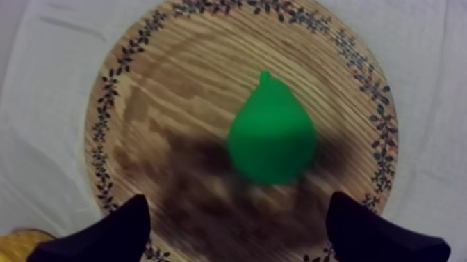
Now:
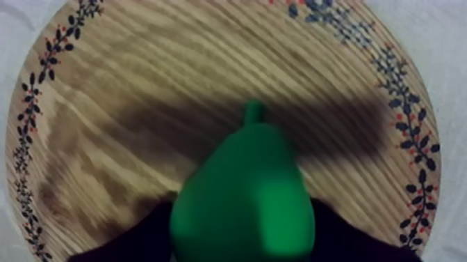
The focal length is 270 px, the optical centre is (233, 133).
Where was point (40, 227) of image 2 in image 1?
[111, 182]
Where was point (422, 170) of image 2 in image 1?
[379, 104]
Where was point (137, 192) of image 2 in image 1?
[191, 139]
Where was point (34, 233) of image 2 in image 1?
[105, 189]
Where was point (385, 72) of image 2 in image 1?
[341, 45]
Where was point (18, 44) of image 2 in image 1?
[94, 51]
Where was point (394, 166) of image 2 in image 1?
[358, 104]
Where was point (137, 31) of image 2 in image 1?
[188, 37]
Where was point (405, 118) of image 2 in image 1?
[359, 72]
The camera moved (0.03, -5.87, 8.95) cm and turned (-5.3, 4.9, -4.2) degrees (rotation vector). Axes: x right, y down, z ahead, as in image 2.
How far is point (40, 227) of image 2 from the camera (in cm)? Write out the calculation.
In image 1: (111, 182)
Lens distortion: too large to triangulate
Depth by eye ≈ 16.9 cm
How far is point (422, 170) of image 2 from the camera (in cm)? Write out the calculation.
In image 1: (379, 104)
Lens distortion: too large to triangulate
Depth by eye ≈ 13.2 cm
